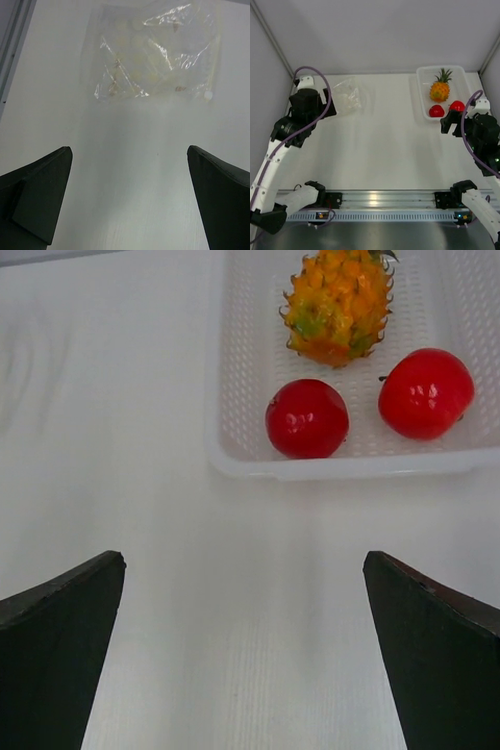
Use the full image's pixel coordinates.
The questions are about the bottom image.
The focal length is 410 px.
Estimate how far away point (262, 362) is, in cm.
46.0
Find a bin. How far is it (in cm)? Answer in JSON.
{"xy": [379, 463], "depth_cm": 30.4}
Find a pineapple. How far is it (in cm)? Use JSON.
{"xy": [339, 304], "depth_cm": 36.2}
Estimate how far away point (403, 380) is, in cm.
34.8
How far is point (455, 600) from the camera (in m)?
0.098
